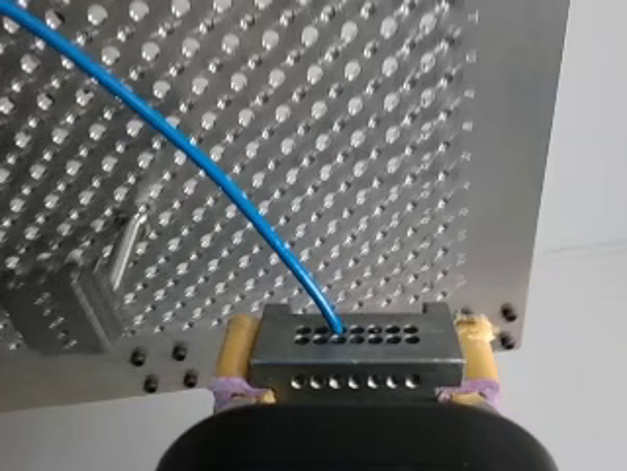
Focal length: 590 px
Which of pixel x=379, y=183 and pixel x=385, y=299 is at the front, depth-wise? pixel x=379, y=183
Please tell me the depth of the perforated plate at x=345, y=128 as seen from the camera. 13.3 inches
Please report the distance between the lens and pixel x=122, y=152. 13.5 inches
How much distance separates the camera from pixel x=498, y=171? 13.8 inches
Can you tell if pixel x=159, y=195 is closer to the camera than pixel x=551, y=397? yes
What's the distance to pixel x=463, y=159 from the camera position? 13.6 inches
